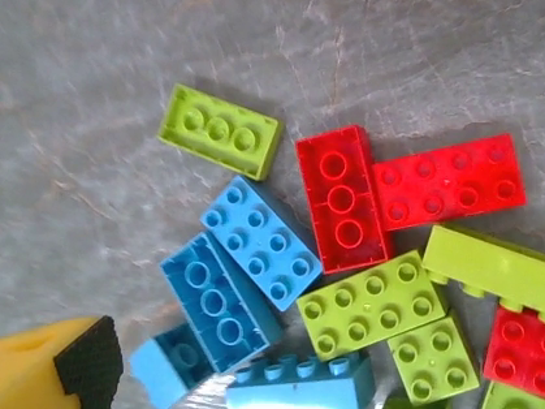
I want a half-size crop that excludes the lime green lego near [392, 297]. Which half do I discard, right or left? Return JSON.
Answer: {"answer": "right"}
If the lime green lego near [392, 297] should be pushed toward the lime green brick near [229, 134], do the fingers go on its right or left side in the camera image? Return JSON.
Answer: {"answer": "right"}
